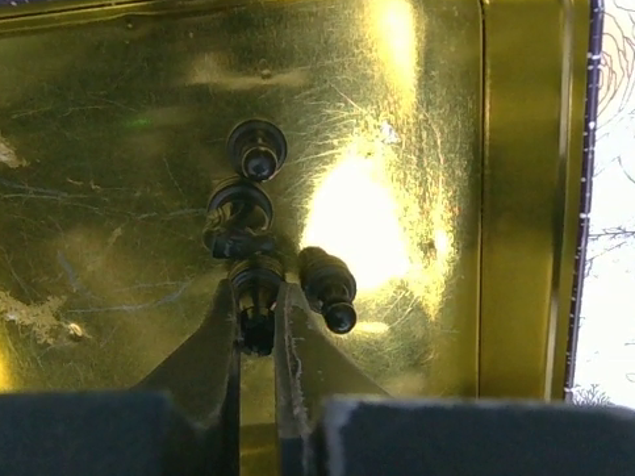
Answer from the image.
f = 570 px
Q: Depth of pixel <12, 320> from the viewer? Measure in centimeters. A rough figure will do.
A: 16 cm
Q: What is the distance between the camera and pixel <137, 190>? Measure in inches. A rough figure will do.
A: 6 in
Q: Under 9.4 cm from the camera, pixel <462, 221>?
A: no
